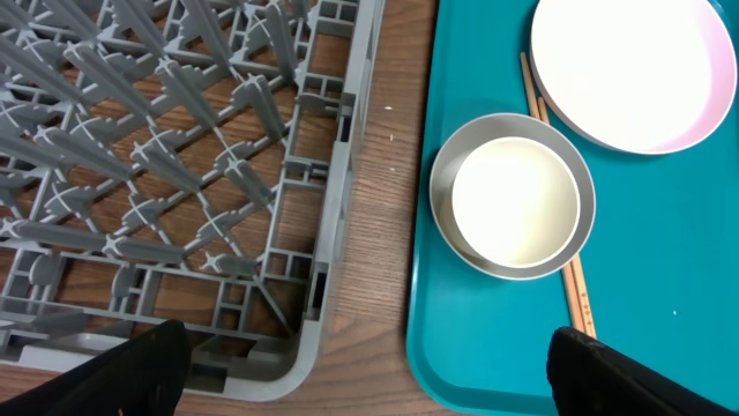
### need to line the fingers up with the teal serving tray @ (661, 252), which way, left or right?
right

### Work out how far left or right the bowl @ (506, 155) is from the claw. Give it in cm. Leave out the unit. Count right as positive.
8.1

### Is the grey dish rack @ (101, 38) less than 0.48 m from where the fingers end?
yes

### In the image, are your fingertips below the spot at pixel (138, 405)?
no

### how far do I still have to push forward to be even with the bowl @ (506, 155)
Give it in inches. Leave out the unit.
5.6

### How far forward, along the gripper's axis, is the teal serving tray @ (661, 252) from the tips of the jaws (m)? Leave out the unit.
0.196

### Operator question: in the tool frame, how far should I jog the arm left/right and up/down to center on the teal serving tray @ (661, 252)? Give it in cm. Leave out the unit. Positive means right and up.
(24.6, -9.9)

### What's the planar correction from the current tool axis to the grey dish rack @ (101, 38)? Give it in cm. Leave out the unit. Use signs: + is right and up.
(-21.0, 6.4)

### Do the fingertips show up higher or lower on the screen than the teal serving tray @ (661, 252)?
lower

